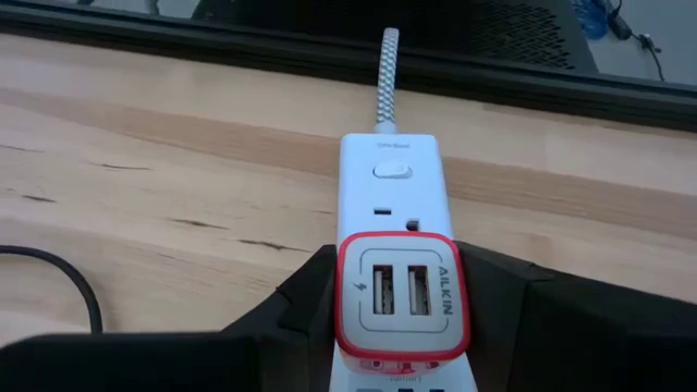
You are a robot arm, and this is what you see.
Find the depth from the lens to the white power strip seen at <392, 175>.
Maybe 0.144m.

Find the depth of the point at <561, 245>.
Maybe 0.177m.

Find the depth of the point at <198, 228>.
Maybe 0.176m.

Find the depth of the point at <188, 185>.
Maybe 0.188m.

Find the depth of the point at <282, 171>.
Maybe 0.193m.

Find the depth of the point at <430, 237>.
Maybe 0.096m.

